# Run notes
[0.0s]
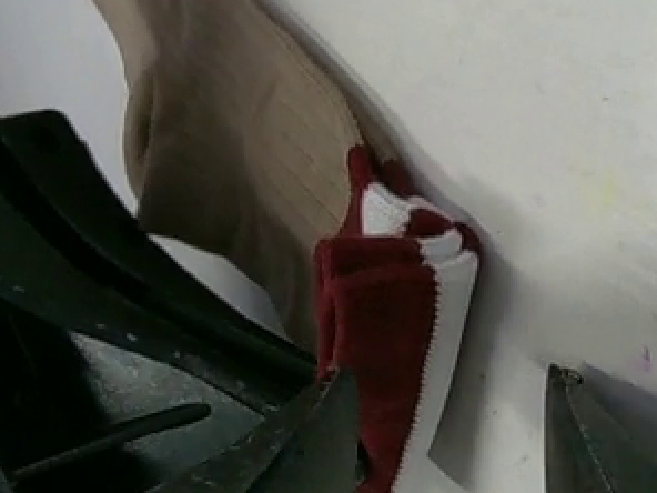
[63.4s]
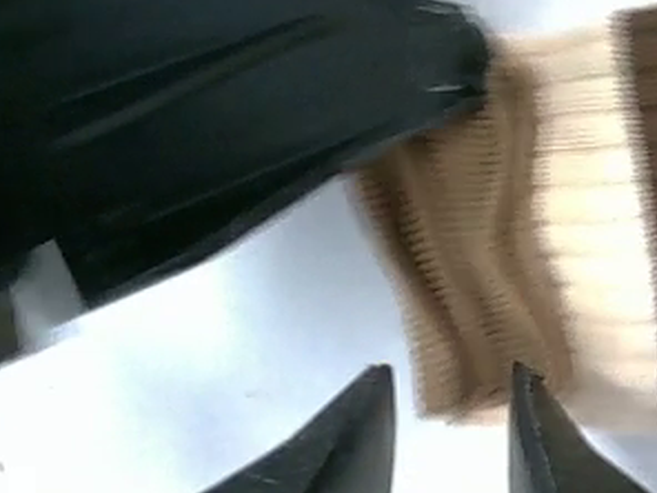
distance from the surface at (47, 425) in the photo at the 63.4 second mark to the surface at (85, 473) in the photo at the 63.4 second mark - 2.0 cm.
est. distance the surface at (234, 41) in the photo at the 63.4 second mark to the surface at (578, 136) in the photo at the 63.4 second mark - 6.3 cm.
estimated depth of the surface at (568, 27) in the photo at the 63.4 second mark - 15.6 cm.
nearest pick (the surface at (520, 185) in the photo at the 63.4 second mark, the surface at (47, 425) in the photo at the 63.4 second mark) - The surface at (520, 185) in the photo at the 63.4 second mark.
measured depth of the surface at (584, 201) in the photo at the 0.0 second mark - 12.8 cm.
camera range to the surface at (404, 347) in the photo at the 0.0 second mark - 15.7 cm.
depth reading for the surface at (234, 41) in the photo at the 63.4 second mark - 13.3 cm.
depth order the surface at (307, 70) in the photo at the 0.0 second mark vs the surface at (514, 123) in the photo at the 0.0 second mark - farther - The surface at (307, 70) in the photo at the 0.0 second mark.
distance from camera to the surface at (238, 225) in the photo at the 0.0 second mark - 24.7 cm.
